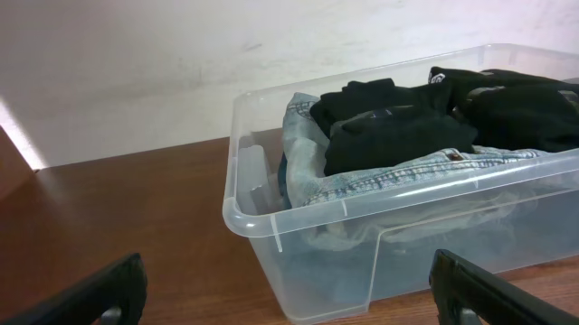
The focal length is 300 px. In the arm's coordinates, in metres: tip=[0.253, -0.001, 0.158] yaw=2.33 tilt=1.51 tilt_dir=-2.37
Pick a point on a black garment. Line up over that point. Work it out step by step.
Black garment: pixel (393, 134)
Spot straight below the gripper: below the image
Error right in the image: about 0.077 m
Error up in the image: about 0.147 m
Image right, in the arm's axes = (cos(yaw), sin(yaw)) = (cos(2.33), sin(2.33)) = (-0.688, 0.725)
Image up, in the arm's axes = (-sin(yaw), cos(yaw)) = (-0.725, -0.688)
Move = error right * image right + error up * image up = 0.077 * (-0.688, 0.725) + 0.147 * (-0.725, -0.688) = (-0.160, -0.045) m
New position = tip + move = (0.253, -0.001) + (-0.160, -0.045) = (0.093, -0.046) m
Length of the move = sqrt((-0.160)^2 + (-0.045)^2) = 0.166 m
Lined up already (within 0.02 m)? 0.166 >= 0.02, so no
